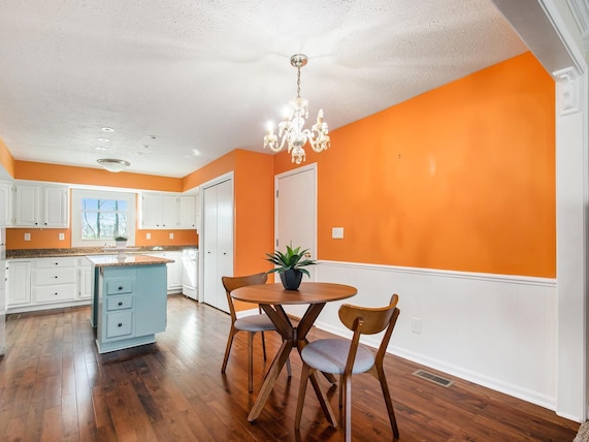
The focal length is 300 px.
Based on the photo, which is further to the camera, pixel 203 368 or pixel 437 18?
pixel 203 368

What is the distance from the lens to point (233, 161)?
447 cm

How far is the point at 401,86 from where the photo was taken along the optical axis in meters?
2.71

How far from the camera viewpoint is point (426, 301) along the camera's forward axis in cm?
277

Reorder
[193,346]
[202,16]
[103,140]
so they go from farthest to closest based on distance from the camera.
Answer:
1. [103,140]
2. [193,346]
3. [202,16]

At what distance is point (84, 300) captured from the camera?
206 inches

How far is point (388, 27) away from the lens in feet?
6.33

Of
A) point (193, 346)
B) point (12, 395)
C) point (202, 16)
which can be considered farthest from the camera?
point (193, 346)

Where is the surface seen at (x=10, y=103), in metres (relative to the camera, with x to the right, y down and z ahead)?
(-2.75, -1.13, 2.85)

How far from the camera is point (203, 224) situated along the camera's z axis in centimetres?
546

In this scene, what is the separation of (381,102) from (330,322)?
258 cm

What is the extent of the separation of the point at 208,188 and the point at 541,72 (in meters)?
4.59

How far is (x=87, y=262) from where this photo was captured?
207 inches

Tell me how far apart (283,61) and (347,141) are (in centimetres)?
152

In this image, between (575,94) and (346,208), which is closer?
(575,94)

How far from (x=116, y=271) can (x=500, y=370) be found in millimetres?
3542

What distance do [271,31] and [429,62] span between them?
125 centimetres

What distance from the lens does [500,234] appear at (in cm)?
235

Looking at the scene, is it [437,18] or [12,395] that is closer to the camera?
[437,18]

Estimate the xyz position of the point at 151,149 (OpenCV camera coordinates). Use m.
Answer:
(-2.15, -1.07, 4.46)

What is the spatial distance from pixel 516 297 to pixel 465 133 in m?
1.35

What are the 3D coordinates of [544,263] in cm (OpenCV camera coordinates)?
(174, 30, 215)

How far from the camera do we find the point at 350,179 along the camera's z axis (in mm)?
3517
